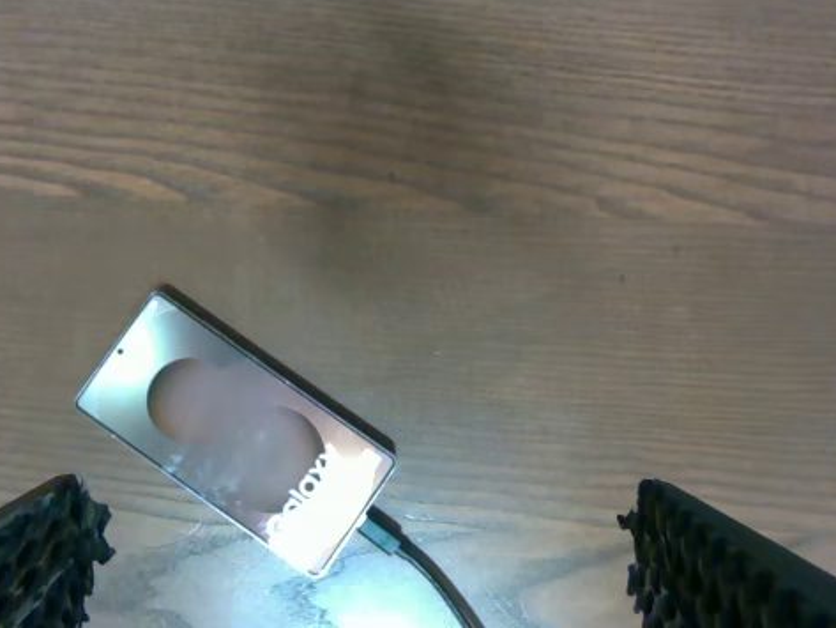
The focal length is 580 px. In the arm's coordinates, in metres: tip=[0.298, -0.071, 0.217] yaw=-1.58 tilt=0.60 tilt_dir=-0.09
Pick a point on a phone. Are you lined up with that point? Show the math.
Phone: pixel (244, 434)
Where the gripper would land, going straight down: (353, 429)
Offset right in the image ~ -0.058 m
Offset up in the image ~ -0.003 m
Image right, in the arm's axes = (cos(yaw), sin(yaw)) = (cos(-1.58), sin(-1.58)) = (-0.009, -1.000)
Image up, in the arm's axes = (-sin(yaw), cos(yaw)) = (1.000, -0.009)
Move = offset right * image right + offset up * image up = -0.058 * (-0.009, -1.000) + (-0.003) * (1.000, -0.009) = (-0.002, 0.058) m
New position = tip + move = (0.298, -0.071) + (-0.002, 0.058) = (0.296, -0.013) m
Length of the move = sqrt((-0.002)**2 + 0.058**2) = 0.058 m
Lined up (within 0.02 m)? 0.058 >= 0.02, so no
